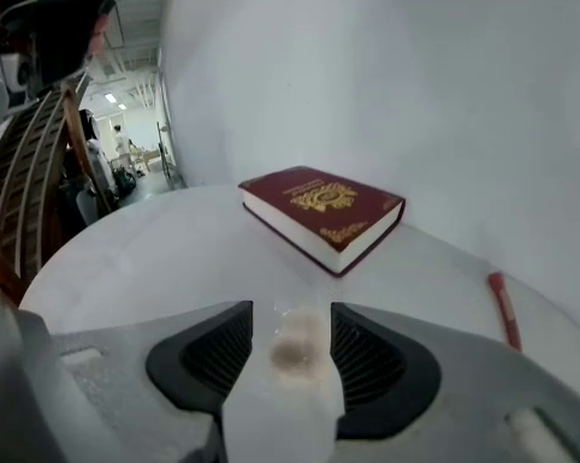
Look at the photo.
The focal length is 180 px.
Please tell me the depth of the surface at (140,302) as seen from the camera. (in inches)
6.7
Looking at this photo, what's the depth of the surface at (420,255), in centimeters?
20.1
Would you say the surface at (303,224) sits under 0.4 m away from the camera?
Yes
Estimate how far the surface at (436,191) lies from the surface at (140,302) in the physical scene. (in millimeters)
384
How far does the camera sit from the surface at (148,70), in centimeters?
210.1
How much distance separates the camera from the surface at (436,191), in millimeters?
193
